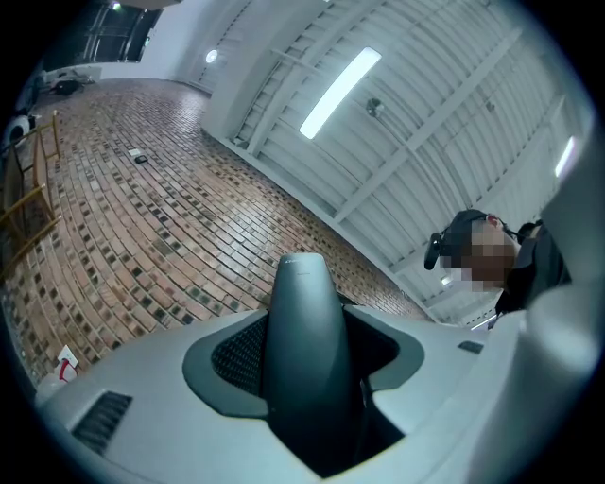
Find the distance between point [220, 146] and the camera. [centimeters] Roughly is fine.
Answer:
Close to 141 centimeters.
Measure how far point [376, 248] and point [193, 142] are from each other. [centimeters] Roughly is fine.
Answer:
The distance is about 299 centimeters.
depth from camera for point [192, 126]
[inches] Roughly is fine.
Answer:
Maybe 51 inches.
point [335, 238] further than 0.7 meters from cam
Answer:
yep
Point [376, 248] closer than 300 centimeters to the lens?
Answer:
yep
